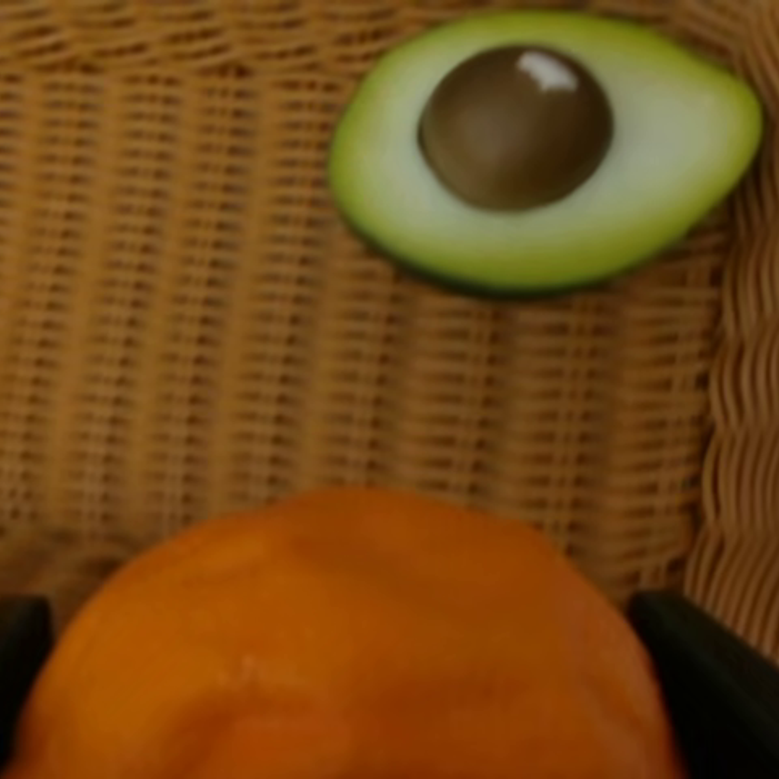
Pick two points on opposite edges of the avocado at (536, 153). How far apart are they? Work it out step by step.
Physical size ≈ 8.9 cm
Endpoints: (330, 153), (755, 153)
Apparent size = 755 − 330 = 425 px
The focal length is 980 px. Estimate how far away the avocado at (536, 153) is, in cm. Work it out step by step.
Depth = focal length × physical size / apparent size = 980 × 8.9 / 425 = 20.5 cm
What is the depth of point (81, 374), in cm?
27.0
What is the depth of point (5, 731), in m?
0.10
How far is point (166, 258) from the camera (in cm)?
26.9
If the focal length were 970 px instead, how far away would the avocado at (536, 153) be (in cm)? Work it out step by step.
Depth = focal length × physical size / apparent size = 970 × 8.9 / 425 = 20.3 cm
